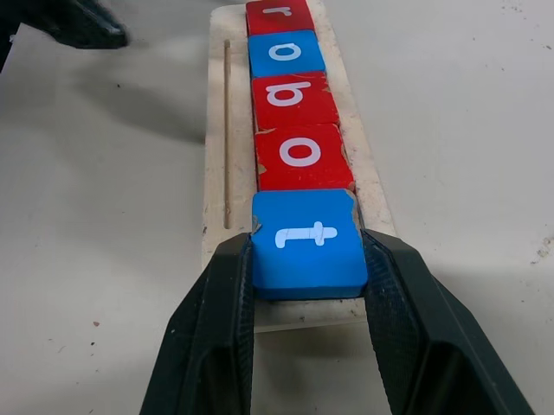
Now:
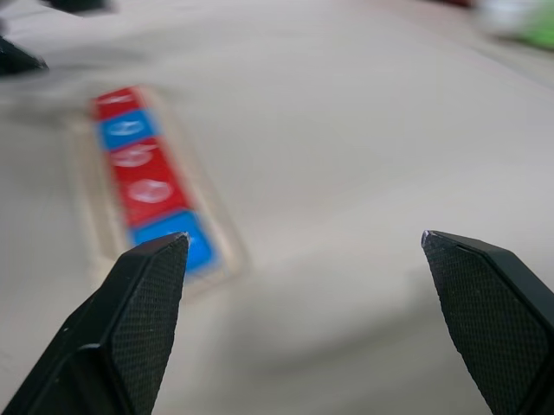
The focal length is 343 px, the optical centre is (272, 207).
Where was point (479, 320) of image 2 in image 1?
on the gripper
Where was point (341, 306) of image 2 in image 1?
out of view
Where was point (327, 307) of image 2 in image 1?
out of view
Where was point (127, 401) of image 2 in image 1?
on the gripper
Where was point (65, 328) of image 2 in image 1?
on the gripper
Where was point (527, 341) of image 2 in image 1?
on the gripper
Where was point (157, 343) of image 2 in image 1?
on the gripper
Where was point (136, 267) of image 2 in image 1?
on the gripper
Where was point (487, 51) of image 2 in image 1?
out of view
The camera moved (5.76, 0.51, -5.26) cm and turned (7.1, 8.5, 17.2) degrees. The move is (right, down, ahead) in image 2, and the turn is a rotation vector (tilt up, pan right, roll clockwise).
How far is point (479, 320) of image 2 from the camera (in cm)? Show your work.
Match in image 1: it moves with the camera, so can't triangulate
Estimated depth ~ 7.4 cm
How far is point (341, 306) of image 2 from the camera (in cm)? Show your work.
Match in image 1: out of view, so can't triangulate
Estimated depth ~ 12.5 cm
